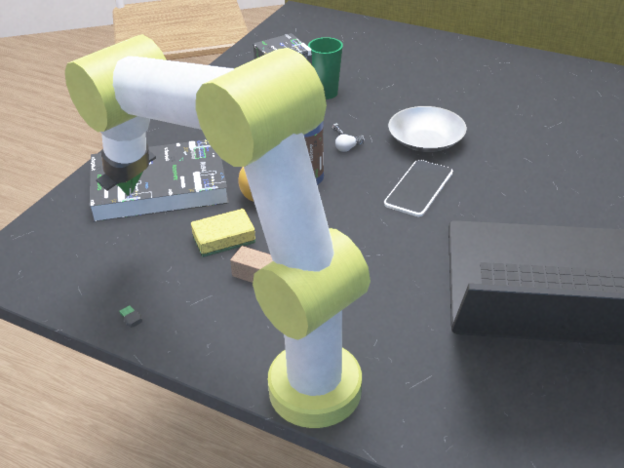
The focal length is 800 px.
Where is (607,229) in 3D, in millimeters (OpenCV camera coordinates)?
(462, -7, 1244)

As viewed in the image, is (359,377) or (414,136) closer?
(359,377)

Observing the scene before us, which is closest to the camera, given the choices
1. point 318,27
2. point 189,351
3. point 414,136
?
point 189,351

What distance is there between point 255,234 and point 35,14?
9.369 ft

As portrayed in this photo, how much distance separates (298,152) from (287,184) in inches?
1.37

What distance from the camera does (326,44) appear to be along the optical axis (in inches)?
61.91

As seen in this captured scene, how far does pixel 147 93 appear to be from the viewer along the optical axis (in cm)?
89.1

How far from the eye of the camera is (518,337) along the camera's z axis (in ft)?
3.564

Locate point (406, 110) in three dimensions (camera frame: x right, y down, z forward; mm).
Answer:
(176, -231, 1493)

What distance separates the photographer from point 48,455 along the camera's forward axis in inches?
76.20

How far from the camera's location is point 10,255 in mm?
1248

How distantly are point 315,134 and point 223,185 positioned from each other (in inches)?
6.86

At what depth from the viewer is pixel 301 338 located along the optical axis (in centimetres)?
91.7

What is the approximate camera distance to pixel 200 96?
2.602 ft

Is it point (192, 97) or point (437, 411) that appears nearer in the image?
point (192, 97)

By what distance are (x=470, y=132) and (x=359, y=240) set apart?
37.8 centimetres

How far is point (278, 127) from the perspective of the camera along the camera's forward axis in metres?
0.777
